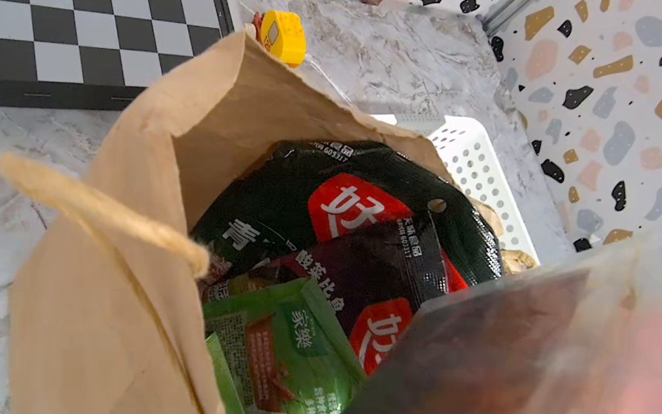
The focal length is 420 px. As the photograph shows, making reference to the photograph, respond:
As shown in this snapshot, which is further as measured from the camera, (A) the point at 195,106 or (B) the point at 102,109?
(B) the point at 102,109

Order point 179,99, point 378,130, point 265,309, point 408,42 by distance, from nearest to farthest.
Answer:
point 179,99
point 378,130
point 265,309
point 408,42

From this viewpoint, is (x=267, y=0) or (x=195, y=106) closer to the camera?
(x=195, y=106)

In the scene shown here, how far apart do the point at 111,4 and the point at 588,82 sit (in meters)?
0.763

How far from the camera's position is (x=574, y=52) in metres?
0.855

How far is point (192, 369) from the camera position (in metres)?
0.092

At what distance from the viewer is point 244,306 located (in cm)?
24.1

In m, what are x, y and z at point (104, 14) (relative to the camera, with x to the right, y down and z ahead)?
(-0.226, -0.181, 0.387)

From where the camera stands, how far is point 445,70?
77.1 centimetres

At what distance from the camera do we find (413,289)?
9.23 inches

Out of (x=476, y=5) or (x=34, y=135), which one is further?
(x=476, y=5)

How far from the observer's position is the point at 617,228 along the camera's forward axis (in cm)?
81.7

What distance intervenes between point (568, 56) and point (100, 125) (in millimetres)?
788

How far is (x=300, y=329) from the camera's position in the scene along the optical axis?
0.743 ft

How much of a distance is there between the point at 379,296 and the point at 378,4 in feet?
2.040

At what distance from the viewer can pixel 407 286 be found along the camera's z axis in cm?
23.6

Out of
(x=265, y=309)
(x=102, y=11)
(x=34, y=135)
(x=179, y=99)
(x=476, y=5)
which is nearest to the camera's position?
(x=179, y=99)

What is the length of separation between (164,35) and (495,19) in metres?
0.702

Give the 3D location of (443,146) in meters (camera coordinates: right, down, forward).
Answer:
(0.136, -0.072, 0.621)

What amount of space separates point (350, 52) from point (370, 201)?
1.500ft

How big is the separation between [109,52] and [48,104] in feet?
0.247

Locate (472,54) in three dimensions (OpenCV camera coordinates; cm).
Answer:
(22.4, -24.1, 83.2)

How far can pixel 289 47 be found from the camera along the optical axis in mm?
491
